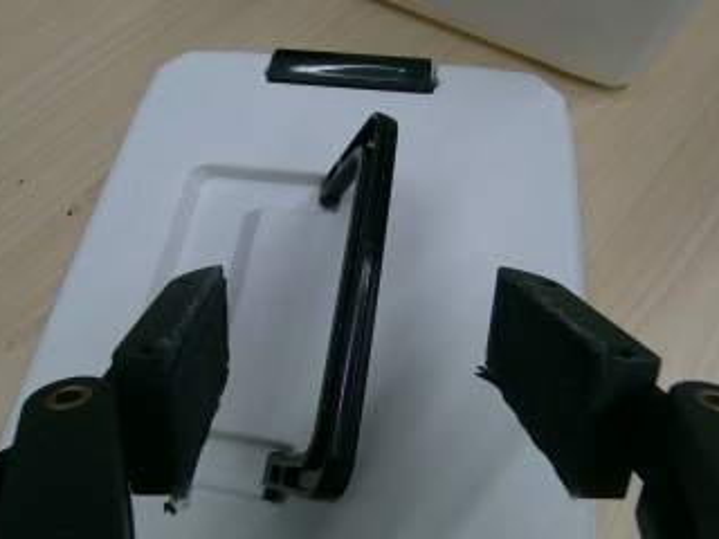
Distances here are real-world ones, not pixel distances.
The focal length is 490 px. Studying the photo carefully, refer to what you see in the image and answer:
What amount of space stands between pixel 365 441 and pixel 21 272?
16.2cm

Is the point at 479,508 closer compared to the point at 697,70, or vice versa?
the point at 479,508

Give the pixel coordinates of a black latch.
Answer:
[351, 68]

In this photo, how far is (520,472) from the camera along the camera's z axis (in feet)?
0.47

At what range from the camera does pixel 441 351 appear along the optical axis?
0.515 feet

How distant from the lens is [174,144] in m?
0.19

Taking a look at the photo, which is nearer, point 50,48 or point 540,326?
point 540,326

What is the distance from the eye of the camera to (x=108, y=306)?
0.16 m

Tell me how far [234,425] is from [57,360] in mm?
65

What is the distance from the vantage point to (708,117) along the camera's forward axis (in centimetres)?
22.5

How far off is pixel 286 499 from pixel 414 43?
0.21 m

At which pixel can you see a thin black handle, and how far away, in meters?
[351,304], 0.113 meters

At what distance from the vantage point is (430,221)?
0.573 feet

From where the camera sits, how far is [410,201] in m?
0.18

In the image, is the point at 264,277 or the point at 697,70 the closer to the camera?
the point at 264,277

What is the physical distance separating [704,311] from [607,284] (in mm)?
34

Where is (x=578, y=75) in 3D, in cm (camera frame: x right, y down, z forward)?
(9.9, -8.8, 22.9)

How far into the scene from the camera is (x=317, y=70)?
19.7 cm

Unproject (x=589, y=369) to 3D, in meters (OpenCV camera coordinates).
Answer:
(0.034, 0.015, 0.076)
